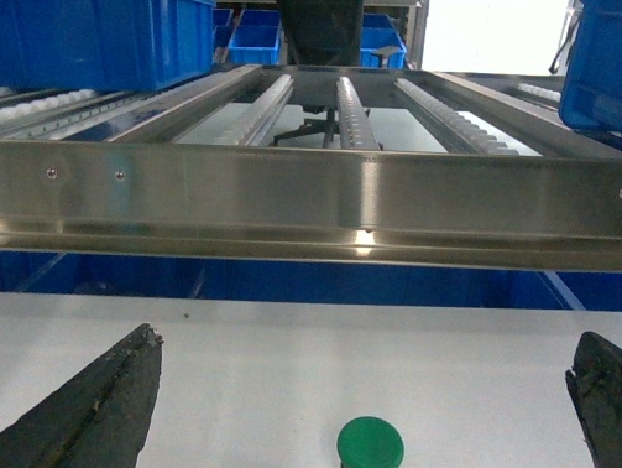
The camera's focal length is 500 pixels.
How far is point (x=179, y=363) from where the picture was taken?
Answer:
43.5 cm
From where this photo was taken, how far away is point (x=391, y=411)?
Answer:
39.4 cm
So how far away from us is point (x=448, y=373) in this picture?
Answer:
43.1 cm
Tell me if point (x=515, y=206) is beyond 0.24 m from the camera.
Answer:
Yes
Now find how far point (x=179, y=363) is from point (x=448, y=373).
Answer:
23.5 cm
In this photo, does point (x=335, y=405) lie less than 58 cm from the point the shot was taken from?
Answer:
Yes
